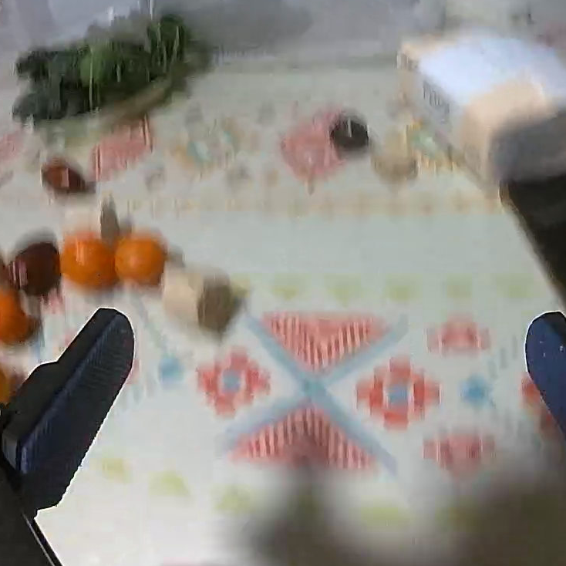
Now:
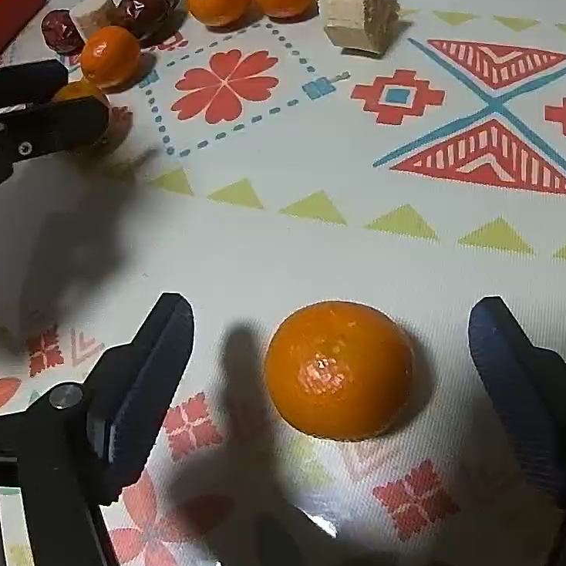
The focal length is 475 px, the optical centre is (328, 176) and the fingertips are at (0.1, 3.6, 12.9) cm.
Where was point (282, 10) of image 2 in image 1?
[140, 278]
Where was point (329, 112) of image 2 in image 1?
[177, 396]
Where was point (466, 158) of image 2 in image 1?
[284, 443]
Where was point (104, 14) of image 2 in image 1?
out of view
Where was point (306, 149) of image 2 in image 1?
[160, 432]
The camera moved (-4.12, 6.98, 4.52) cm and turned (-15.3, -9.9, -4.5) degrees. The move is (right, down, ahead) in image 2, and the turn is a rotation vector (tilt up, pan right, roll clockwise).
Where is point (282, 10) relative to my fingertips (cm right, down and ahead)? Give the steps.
Match in image 1: (140, 278)
Lens distortion: too large to triangulate
Depth by eye ~ 23.1 cm
Right of the camera ~ -2.3 cm
Down from the camera ~ -8.5 cm
From the fingertips = (right, down, depth) - fingertips = (-2.3, -8.5, 23.1) - (0.1, 3.6, 12.9) = (-2.4, -12.1, 10.2) cm
Between the fingers? no
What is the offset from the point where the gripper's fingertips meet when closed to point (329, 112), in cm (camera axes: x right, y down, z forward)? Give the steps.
Match in image 1: (177, 396)
Lens distortion: too large to triangulate
Depth by eye ~ 19.1 cm
Right of the camera = (x - centre x) * depth / focal length = (329 - 328) * 19.1 / 475 = 0.0 cm
Down from the camera = (y - centre y) * depth / focal length = (112 - 176) * 19.1 / 475 = -2.6 cm
From the fingertips = (right, down, depth) - fingertips = (0.0, -2.6, 19.1) - (0.1, 3.6, 12.9) = (-0.1, -6.2, 6.2) cm
Between the fingers? no
